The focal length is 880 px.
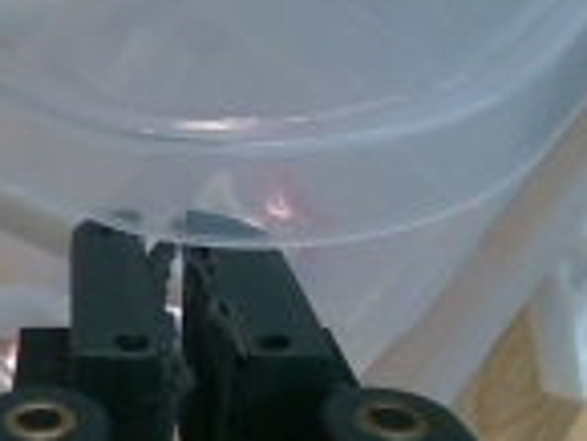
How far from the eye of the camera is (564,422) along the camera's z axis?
312 millimetres

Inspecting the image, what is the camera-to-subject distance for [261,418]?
0.083 m

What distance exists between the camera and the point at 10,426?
0.070m

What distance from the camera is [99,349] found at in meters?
0.080

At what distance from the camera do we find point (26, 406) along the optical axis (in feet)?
0.238

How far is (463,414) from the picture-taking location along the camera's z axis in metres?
0.299

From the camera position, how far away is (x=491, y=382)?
31.2 centimetres
